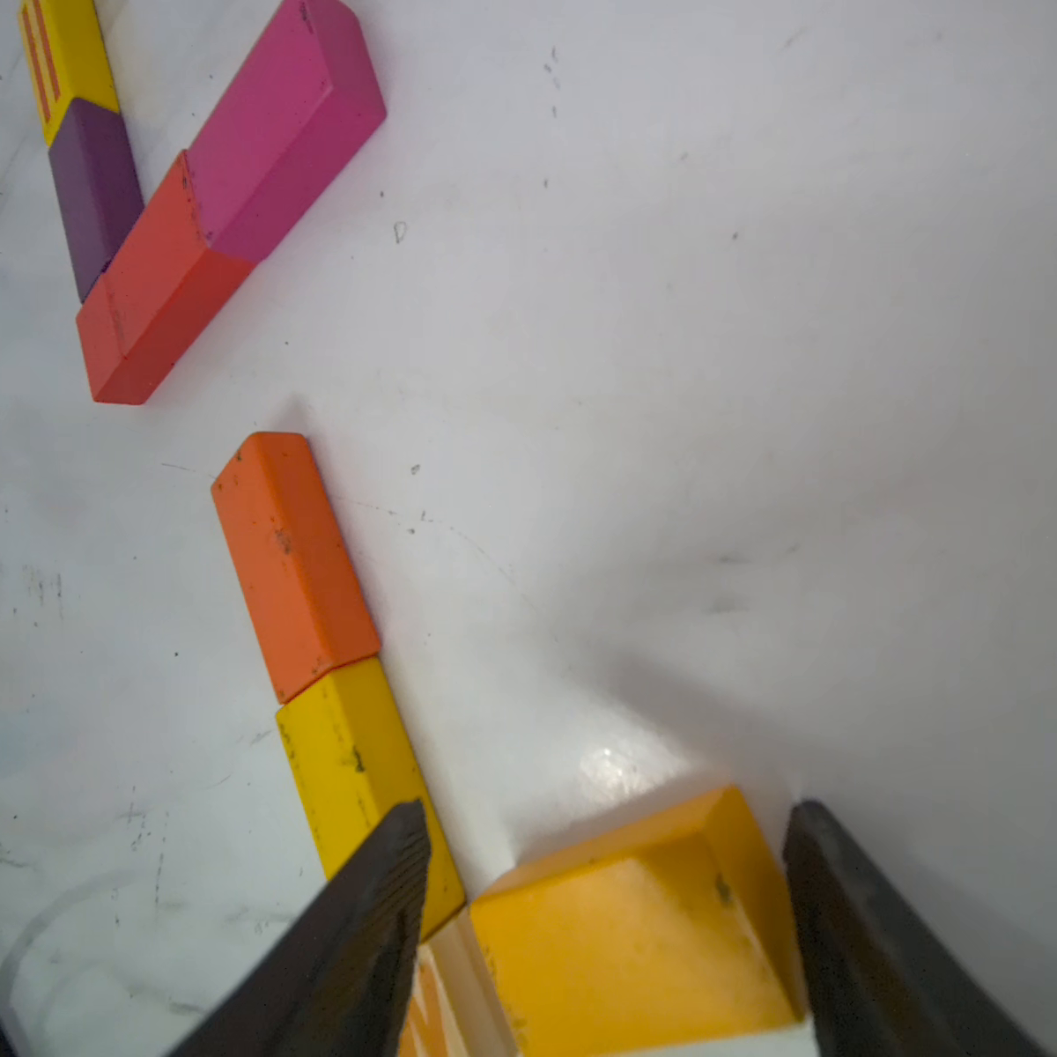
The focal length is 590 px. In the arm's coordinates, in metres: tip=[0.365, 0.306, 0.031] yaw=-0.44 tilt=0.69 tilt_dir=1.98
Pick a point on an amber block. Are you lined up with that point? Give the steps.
Amber block: at (635, 926)
Going straight down, the gripper lands at: (626, 824)
Gap right in the picture ≈ 0.004 m
Gap up in the picture ≈ -0.013 m
Picture right, in the arm's axes = (cos(yaw), sin(yaw)) = (cos(-0.44), sin(-0.44)) = (0.905, -0.426)
Picture up, in the arm's axes = (-sin(yaw), cos(yaw)) = (0.426, 0.905)
Move = gap right * picture right + gap up * picture up = 0.004 * (0.905, -0.426) + (-0.013) * (0.426, 0.905) = (-0.002, -0.013) m
New position = tip + move = (0.365, 0.306) + (-0.002, -0.013) = (0.363, 0.293) m
Length of the move = sqrt((-0.002)^2 + (-0.013)^2) = 0.013 m
Lined up (within 0.02 m)? 0.013 < 0.02, so yes
